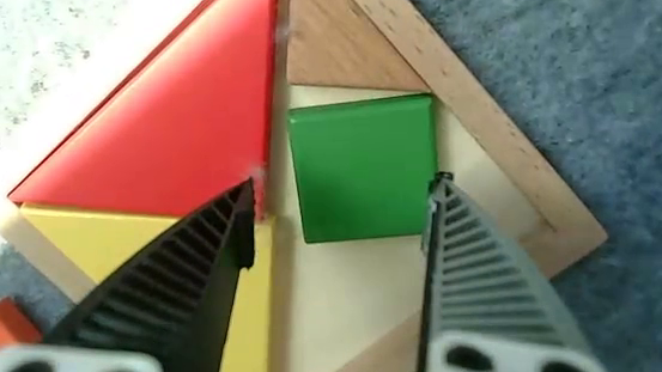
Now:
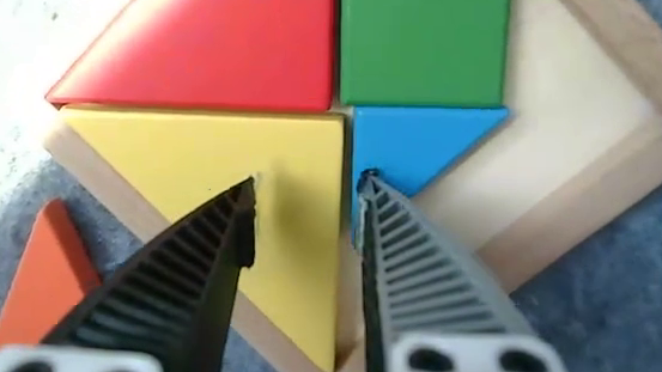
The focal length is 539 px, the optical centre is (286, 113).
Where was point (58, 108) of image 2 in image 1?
[19, 206]
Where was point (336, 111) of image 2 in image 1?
[270, 212]
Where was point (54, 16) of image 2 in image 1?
[15, 120]
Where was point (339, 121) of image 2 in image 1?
[271, 224]
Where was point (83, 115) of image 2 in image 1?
[42, 213]
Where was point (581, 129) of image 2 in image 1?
hidden
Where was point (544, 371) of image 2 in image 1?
on the gripper
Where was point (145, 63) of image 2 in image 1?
[98, 171]
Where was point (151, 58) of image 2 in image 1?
[104, 166]
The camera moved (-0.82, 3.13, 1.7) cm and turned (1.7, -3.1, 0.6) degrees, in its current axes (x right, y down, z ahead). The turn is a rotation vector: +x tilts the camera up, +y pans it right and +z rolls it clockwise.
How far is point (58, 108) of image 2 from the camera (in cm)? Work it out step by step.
Match in image 1: (19, 206)
Lens distortion: small
Corrected for the turn = (19, 206) rotated by (-1.7, 3.1, -0.6) degrees = (54, 223)
Parallax in y = 223 − 108 = 115 px
Pixels from centre = 223 − 113 = 110 px
Depth = (focal length × move down − pixels from centre × move ahead) / parallax = (539 × 3.13 − 110 × 1.7) / 115 = (1687.07 − 187) / 115 = 1500.07 / 115 = 13.0 cm
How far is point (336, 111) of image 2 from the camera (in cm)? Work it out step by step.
Match in image 1: (270, 212)
Lens distortion: small
Corrected for the turn = (270, 212) rotated by (-1.7, 3.1, -0.6) degrees = (300, 229)
Parallax in y = 229 − 111 = 118 px
Pixels from centre = 229 − 113 = 116 px
Depth = (focal length × move down − pixels from centre × move ahead) / parallax = (539 × 3.13 − 116 × 1.7) / 118 = (1687.07 − 197.2) / 118 = 1489.87 / 118 = 12.6 cm
